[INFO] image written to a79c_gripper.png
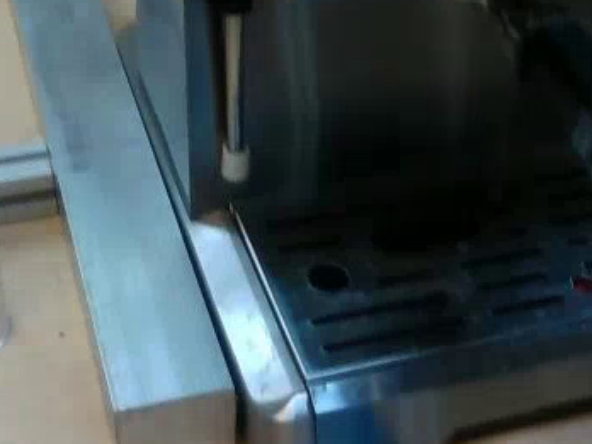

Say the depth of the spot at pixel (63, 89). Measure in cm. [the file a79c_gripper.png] about 57.2 cm
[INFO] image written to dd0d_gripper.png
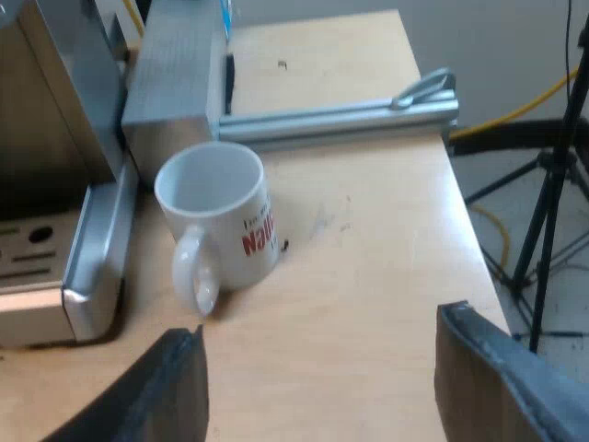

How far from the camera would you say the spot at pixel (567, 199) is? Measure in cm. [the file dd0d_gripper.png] about 156.1 cm
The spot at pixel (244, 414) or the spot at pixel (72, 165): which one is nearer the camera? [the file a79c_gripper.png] the spot at pixel (244, 414)
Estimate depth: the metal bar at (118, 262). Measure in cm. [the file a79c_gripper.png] about 47.4 cm
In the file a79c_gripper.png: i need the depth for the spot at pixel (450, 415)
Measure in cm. about 43.9 cm
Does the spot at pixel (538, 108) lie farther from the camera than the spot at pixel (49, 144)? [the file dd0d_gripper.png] yes
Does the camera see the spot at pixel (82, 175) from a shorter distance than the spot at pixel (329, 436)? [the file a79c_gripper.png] no
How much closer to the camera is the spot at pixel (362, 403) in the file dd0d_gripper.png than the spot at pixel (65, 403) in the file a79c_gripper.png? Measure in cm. 8.7 cm
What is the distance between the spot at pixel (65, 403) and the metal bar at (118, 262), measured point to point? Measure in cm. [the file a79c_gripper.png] about 7.1 cm
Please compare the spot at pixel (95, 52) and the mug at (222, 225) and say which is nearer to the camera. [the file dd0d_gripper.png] the mug at (222, 225)
